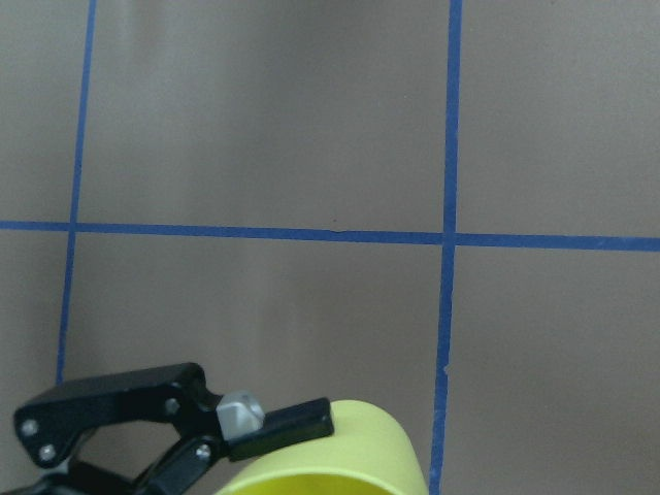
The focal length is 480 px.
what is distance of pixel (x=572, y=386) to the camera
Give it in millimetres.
350 millimetres

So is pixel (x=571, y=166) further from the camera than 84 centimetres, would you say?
no

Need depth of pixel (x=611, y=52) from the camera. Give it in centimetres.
36 centimetres

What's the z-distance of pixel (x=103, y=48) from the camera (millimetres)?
518 millimetres

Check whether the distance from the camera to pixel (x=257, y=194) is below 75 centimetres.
yes

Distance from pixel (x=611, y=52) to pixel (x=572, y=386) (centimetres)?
25 centimetres

